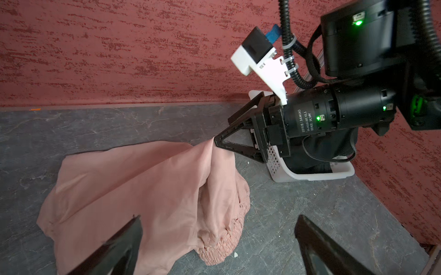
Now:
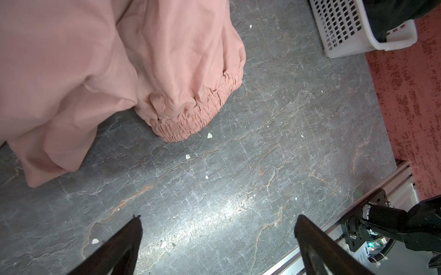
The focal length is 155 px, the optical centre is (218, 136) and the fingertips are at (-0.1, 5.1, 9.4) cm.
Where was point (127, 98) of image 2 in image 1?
[193, 245]
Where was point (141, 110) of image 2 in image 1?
[196, 246]
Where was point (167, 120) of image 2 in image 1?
[210, 248]
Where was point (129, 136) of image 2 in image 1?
[181, 266]
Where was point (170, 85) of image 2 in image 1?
[213, 227]
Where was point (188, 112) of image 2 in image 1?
[223, 239]
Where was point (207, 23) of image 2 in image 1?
[229, 193]
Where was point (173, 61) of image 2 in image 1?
[215, 214]
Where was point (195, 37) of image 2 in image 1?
[224, 200]
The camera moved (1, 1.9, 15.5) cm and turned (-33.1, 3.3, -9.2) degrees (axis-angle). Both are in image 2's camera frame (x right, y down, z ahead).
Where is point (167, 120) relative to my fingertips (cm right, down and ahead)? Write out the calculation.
Same point in image 1: (210, 248)
Lens distortion: small
Without the rotation = (210, 248) rotated by (33.1, -3.3, 9.2) degrees = (195, 141)
Shift in x = 195 - 167 = 28 px
Pixels from centre = 195 - 218 = -23 px
Depth = (focal length · move right - pixels from centre · move ahead) / shift = (155 · 1 - (-23) · 15.5) / 28 = (155 - (-356.5)) / 28 = 511.5 / 28 = 18.3 cm
Right of the camera = (x - centre x) · depth / focal length = (167 - 218) · 18.3 / 155 = -6.0 cm
Down from the camera = (y - centre y) · depth / focal length = (120 - 136) · 18.3 / 155 = -1.9 cm
Offset = (right, down, depth) - fingertips = (-6.0, -1.9, 18.3) - (-0.1, 5.1, 9.4) = (-5.9, -7.0, 8.9) cm
Would closing now pinch that exact spot? no
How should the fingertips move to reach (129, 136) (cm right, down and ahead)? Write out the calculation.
Same point in image 1: (181, 266)
Lens distortion: small
Without the rotation = (181, 266) rotated by (33.1, -3.3, 9.2) degrees = (171, 150)
Shift in x = 171 - 129 = 42 px
Pixels from centre = 171 - 218 = -47 px
Depth = (focal length · move right - pixels from centre · move ahead) / shift = (155 · 1 - (-47) · 15.5) / 42 = (155 - (-728.5)) / 42 = 883.5 / 42 = 21.0 cm
Right of the camera = (x - centre x) · depth / focal length = (129 - 218) · 21.0 / 155 = -12.1 cm
Down from the camera = (y - centre y) · depth / focal length = (136 - 136) · 21.0 / 155 = 0.0 cm
Offset = (right, down, depth) - fingertips = (-12.1, 0.0, 21.0) - (-0.1, 5.1, 9.4) = (-12.0, -5.1, 11.6) cm
Would closing now pinch that exact spot? no
